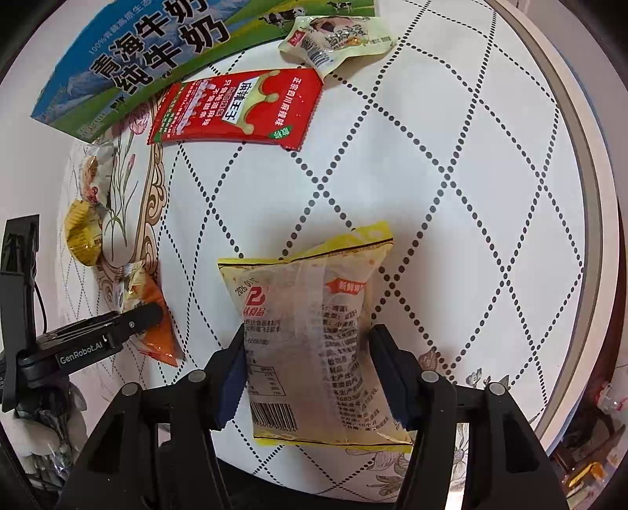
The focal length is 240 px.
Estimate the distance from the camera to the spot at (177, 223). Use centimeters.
~16.2 cm
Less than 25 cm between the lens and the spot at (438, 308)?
yes
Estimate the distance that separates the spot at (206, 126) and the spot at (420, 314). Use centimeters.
~18.3 cm
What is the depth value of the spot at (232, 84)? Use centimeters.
~13.6 cm
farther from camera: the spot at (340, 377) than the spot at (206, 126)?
no
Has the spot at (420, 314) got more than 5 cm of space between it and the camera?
yes
